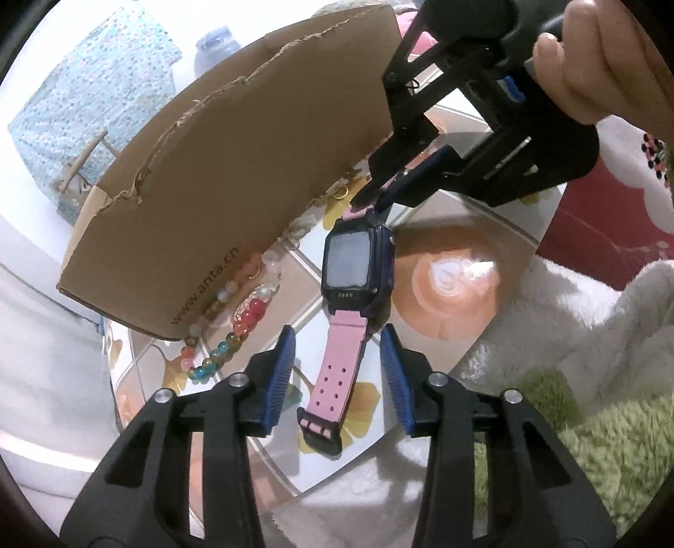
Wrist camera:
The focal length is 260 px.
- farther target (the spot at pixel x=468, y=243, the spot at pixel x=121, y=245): The spot at pixel x=468, y=243
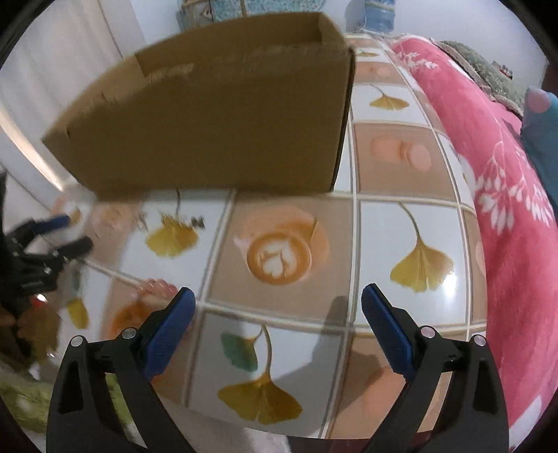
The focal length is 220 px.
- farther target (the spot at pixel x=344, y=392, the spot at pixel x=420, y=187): The spot at pixel x=420, y=187
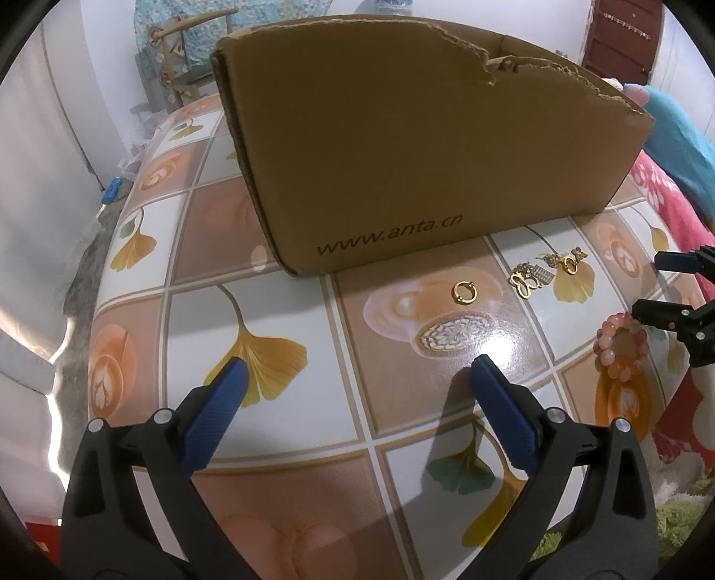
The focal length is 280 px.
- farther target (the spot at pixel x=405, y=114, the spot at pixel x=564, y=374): The spot at pixel x=564, y=374
